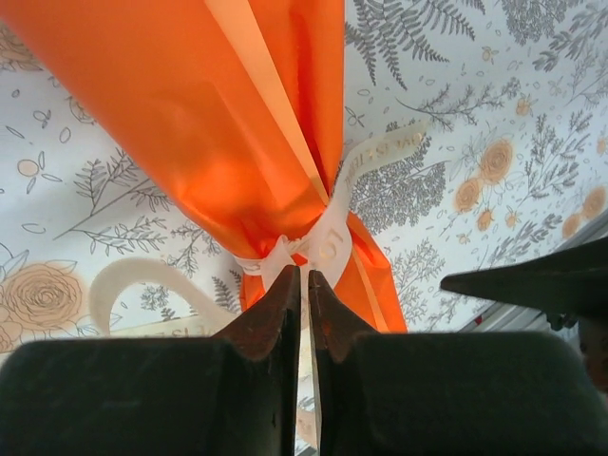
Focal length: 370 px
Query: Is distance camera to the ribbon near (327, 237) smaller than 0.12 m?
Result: no
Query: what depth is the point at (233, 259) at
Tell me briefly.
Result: It's roughly 0.261 m from the lens.
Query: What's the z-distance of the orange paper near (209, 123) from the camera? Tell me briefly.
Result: Approximately 0.158 m.
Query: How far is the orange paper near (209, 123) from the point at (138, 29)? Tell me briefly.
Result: Best guess: 0.042 m.
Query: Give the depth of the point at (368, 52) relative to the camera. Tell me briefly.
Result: About 0.255 m.
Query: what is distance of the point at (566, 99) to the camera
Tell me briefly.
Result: Estimated at 0.350 m.
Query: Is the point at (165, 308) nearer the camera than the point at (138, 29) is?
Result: no
